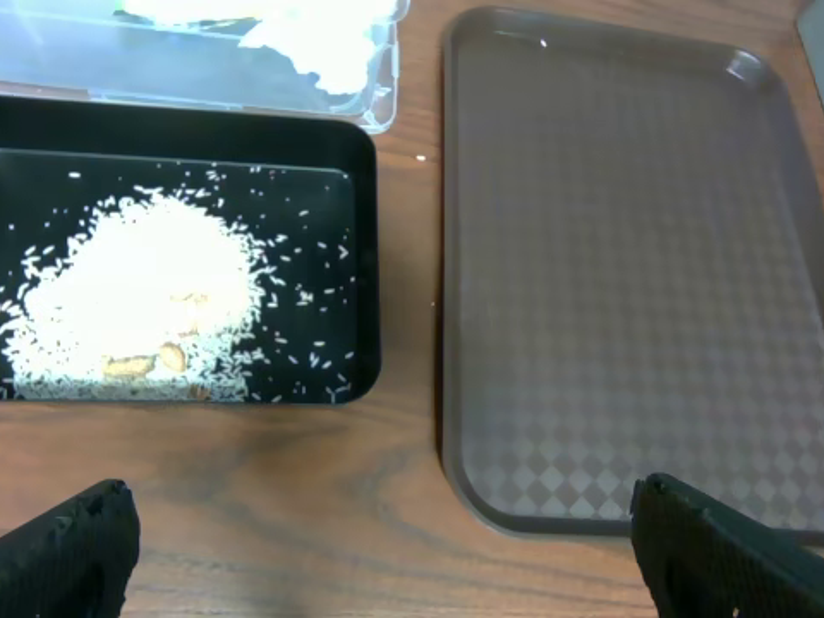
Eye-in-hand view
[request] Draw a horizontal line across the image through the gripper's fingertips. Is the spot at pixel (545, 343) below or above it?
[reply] Above.
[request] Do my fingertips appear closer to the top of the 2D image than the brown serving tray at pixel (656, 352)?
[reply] No.
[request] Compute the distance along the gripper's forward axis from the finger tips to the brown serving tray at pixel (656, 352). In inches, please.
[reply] 10.0 inches.
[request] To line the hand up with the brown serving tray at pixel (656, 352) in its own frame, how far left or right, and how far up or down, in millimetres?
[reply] 186 millimetres to the right, then 118 millimetres down.
